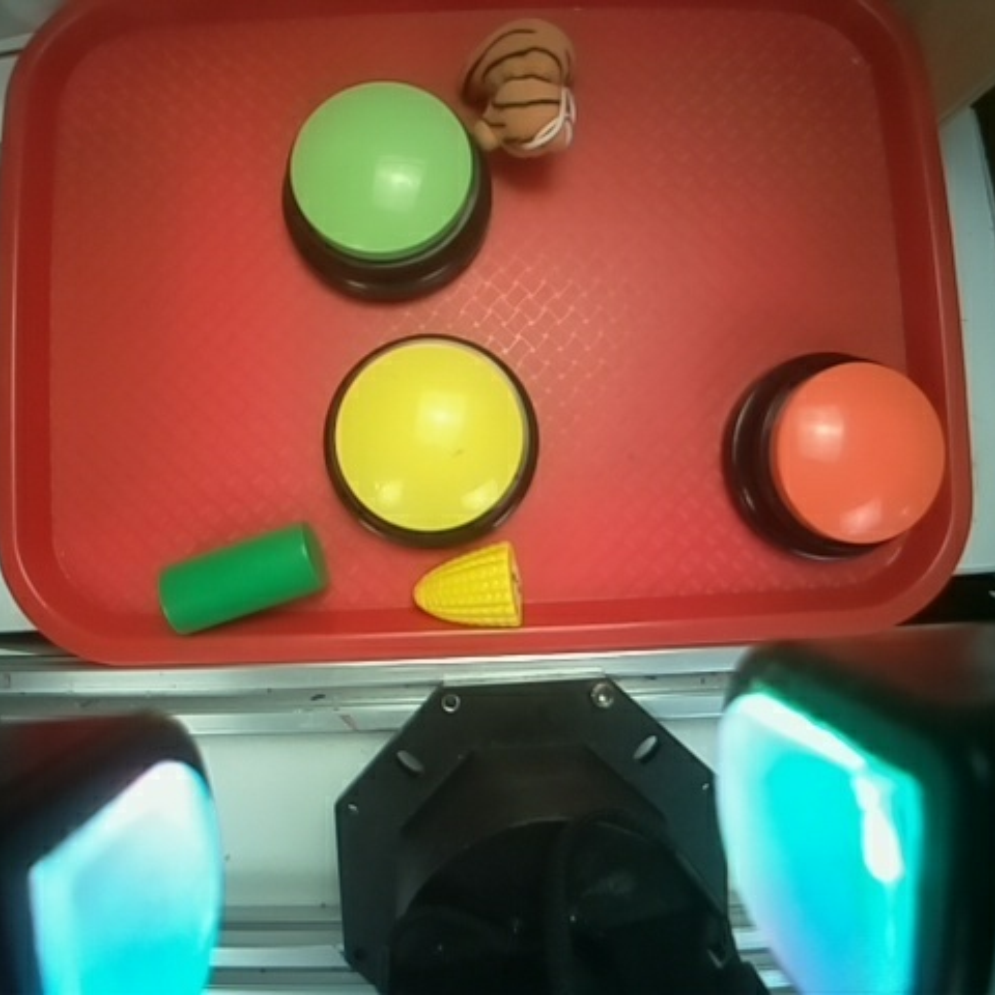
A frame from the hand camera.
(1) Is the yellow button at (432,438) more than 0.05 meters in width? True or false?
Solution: true
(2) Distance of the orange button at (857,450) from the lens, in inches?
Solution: Close to 10.4 inches.
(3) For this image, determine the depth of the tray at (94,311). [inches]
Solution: Its depth is about 11.6 inches.
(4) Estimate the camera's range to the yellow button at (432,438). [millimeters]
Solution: I'd estimate 264 millimeters.
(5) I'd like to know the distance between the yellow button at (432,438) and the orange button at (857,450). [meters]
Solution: ~0.168 meters
